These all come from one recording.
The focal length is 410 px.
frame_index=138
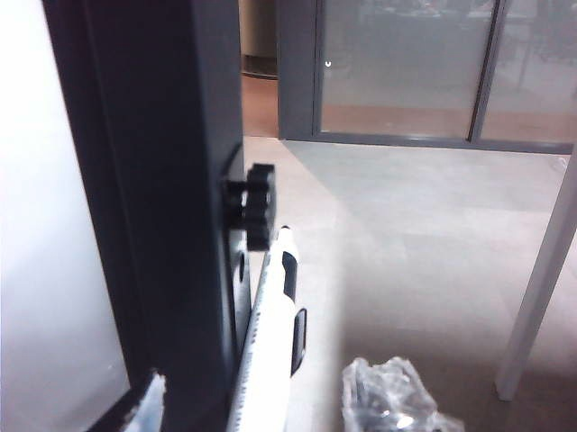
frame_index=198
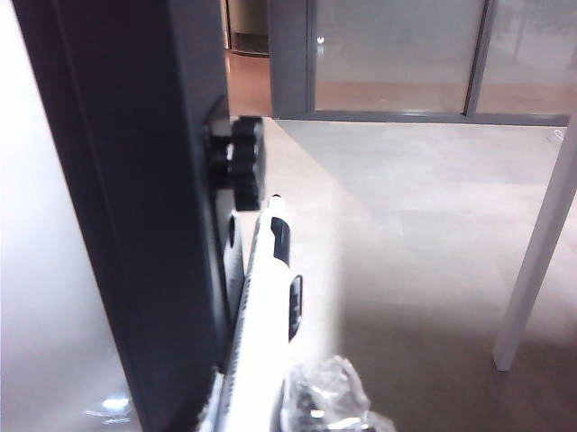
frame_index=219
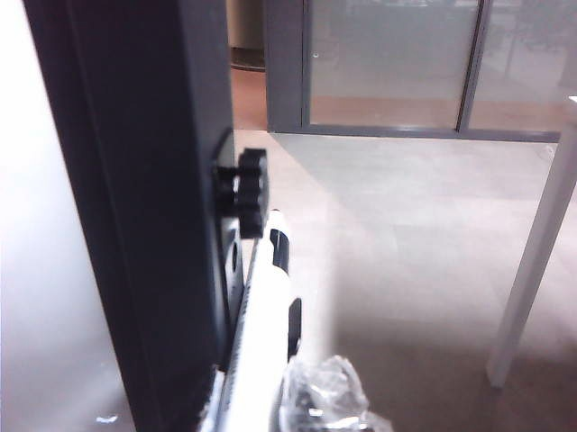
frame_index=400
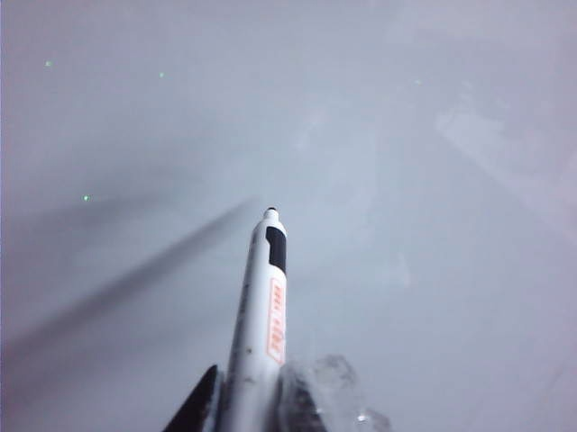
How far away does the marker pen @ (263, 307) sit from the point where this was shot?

0.4 feet

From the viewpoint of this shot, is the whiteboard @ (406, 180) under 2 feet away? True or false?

True

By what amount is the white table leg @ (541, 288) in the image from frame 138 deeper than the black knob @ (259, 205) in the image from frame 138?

2.8 feet

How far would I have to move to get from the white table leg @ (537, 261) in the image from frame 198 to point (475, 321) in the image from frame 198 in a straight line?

1.3 feet

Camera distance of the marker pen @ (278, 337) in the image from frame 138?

0.4 feet

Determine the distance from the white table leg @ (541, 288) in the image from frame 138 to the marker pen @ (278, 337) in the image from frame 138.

3.3 feet

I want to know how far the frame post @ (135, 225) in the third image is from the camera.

0.3 feet

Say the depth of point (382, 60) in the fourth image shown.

0.7 feet

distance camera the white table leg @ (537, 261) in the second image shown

3.1 feet

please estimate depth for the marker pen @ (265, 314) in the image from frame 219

0.4 feet

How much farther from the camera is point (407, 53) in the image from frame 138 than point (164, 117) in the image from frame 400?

7.9 feet

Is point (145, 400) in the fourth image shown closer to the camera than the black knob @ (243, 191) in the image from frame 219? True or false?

False

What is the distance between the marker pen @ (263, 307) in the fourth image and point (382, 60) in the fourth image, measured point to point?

0.5 feet

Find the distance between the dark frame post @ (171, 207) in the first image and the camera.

0.3 feet

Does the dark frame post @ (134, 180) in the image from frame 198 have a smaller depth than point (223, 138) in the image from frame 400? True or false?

True

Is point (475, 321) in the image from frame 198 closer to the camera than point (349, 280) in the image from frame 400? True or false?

False

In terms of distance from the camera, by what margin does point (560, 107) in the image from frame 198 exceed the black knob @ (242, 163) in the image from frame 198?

8.6 feet

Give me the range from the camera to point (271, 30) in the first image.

9.0 feet

